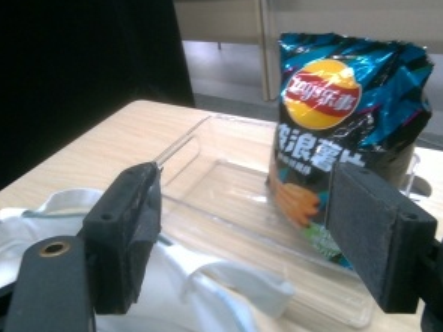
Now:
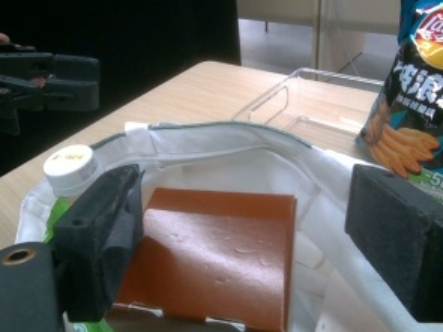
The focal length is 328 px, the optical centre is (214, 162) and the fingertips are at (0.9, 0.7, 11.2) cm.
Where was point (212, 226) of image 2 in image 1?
out of view
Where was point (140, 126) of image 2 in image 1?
[14, 214]
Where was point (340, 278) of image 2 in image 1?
out of view
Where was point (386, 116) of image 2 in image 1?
[276, 170]
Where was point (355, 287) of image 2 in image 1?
out of view
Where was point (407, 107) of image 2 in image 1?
[287, 164]
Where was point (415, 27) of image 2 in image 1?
[284, 87]
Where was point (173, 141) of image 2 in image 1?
[47, 229]
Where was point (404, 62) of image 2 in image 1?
[280, 121]
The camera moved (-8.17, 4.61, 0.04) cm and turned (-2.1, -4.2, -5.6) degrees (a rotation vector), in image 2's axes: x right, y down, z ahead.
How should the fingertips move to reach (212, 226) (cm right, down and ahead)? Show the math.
In image 1: out of view, so can't triangulate
Estimated depth ≈ 9.2 cm
Right of the camera = (x − centre x) × depth ÷ focal length = (212 − 214) × 9.2 ÷ 328 = -0.1 cm
Down from the camera = (y − centre y) × depth ÷ focal length = (226 − 162) × 9.2 ÷ 328 = 1.8 cm
From the fingertips = (right, down, depth) − fingertips = (-0.1, 1.8, 9.2) − (0.9, 0.7, 11.2) = (-1.0, 1.1, -2.0) cm
Is that point where the fingertips would close? yes
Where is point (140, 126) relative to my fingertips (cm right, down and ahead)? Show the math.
In image 1: (14, 214)
Lens distortion: small
Without the rotation = (14, 214) rotated by (2.1, 4.2, 5.6) degrees = (43, 182)
Disparity in x = 43 − 140 = -97 px
Pixels from centre = 43 − 214 = -171 px
Depth = (focal length × move right − pixels from centre × move ahead) ÷ disparity = (328 × (-8.17) − (-171) × 0.04) ÷ (-97) = (-2679.76 − (-6.84)) ÷ (-97) = -2672.92 ÷ (-97) = 27.6 cm
Right of the camera = (x − centre x) × depth ÷ focal length = (140 − 214) × 27.6 ÷ 328 = -6.2 cm
Down from the camera = (y − centre y) × depth ÷ focal length = (126 − 162) × 27.6 ÷ 328 = -3.0 cm
From the fingertips = (right, down, depth) − fingertips = (-6.2, -3.0, 27.6) − (0.9, 0.7, 11.2) = (-7.1, -3.7, 16.4) cm
Is that point where the fingertips would close? no
